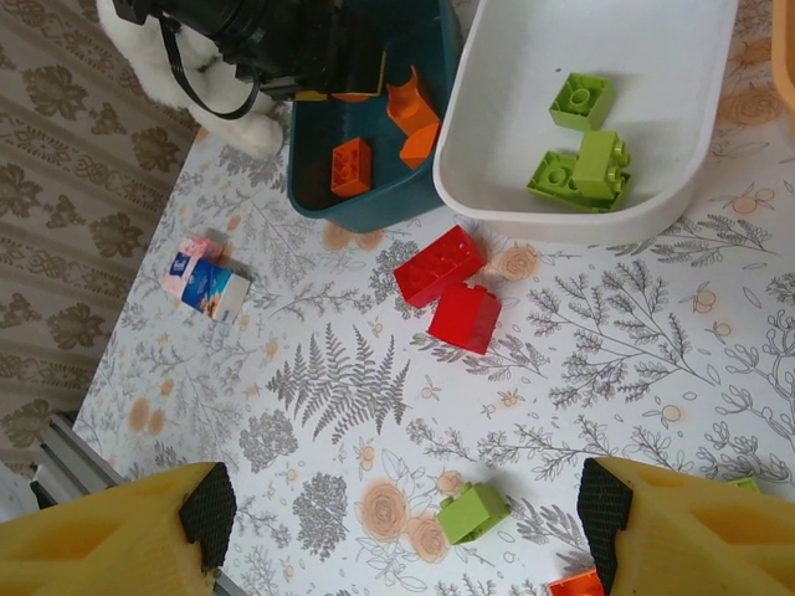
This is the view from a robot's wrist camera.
Q1. When the white container located at x=661, y=49 is dragged toward the photo's centre, which side of it trails, right or left?
A1. Right

Q2. Using a heat-style depth colormap where near is light and far is dark, would the orange lego located at x=352, y=164 or the light green lego located at x=467, y=515 be the lighter patch? Answer the orange lego located at x=352, y=164 or the light green lego located at x=467, y=515.
A2. The light green lego

Q3. Which of the light green lego located at x=467, y=515 or the orange lego located at x=352, y=164 survives longer if the picture is cropped upward from its bottom?
A3. The orange lego

